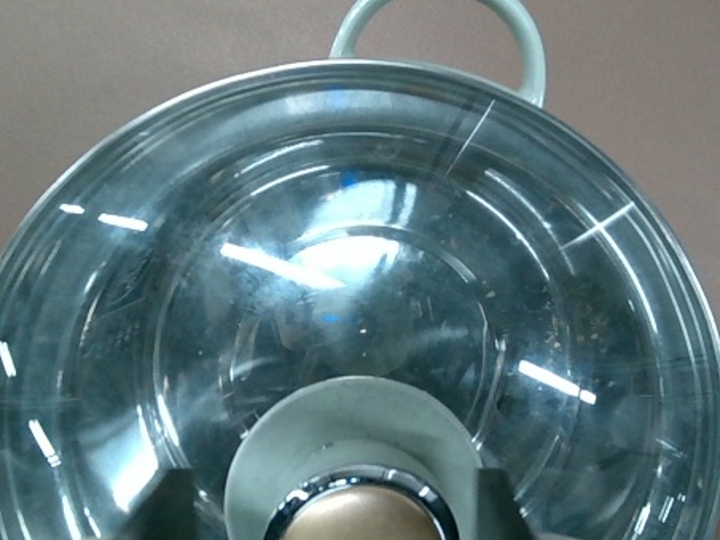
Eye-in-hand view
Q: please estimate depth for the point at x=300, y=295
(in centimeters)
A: 20.8
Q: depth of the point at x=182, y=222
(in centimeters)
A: 19.8
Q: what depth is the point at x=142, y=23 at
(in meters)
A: 0.312
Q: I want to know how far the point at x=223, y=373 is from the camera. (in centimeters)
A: 21.2
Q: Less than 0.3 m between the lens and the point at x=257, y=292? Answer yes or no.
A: yes
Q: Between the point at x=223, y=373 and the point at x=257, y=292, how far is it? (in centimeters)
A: 3.1
